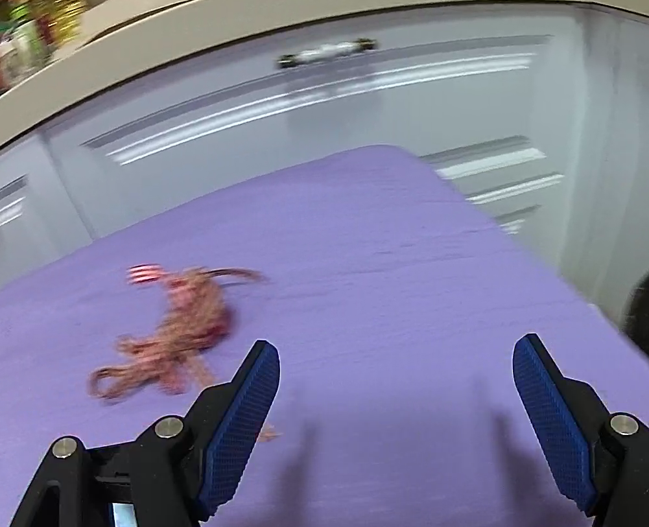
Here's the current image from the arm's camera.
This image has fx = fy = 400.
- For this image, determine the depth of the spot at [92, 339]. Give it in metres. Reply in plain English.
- Seen from the camera, the spot at [92, 339] lies at a depth of 0.244 m.
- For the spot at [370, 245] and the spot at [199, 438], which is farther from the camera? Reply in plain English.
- Between the spot at [199, 438] and the spot at [370, 245], the one that lies farther from the camera is the spot at [370, 245].
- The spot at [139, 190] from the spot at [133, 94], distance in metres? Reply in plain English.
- The estimated distance from the spot at [133, 94] to the spot at [139, 190] is 0.135 m.
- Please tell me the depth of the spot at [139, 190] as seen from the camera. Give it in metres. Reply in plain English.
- From the lens, the spot at [139, 190] is about 0.500 m away.
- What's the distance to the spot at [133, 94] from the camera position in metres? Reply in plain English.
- From the viewpoint of this photo, the spot at [133, 94] is 0.415 m away.
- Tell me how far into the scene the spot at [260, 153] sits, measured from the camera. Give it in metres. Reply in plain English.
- In camera coordinates, the spot at [260, 153] has a depth of 0.501 m.
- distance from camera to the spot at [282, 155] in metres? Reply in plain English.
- The range from the camera to the spot at [282, 155] is 0.507 m.
